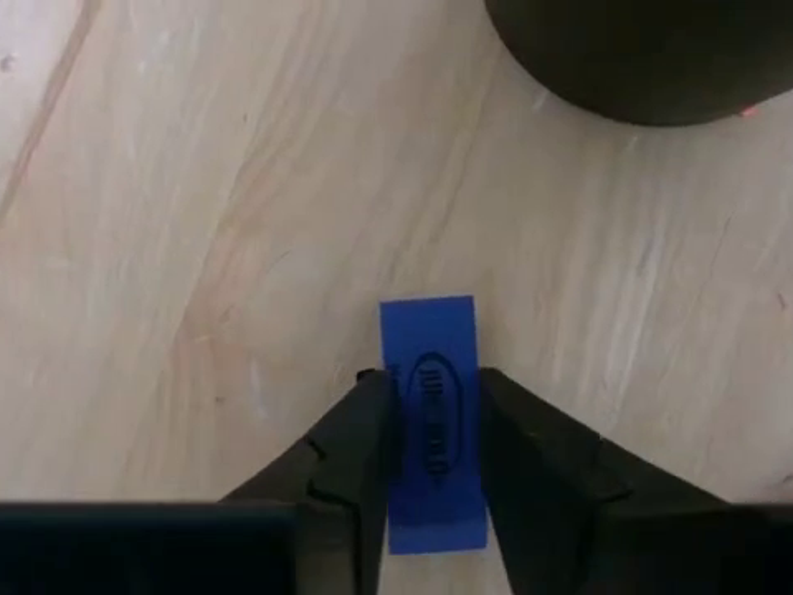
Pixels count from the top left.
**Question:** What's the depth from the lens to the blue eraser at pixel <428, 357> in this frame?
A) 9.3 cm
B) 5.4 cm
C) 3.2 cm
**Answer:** A

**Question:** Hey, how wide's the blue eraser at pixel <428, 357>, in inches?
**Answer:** 0.5 in

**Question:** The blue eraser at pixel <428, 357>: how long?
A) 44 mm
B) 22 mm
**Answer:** A

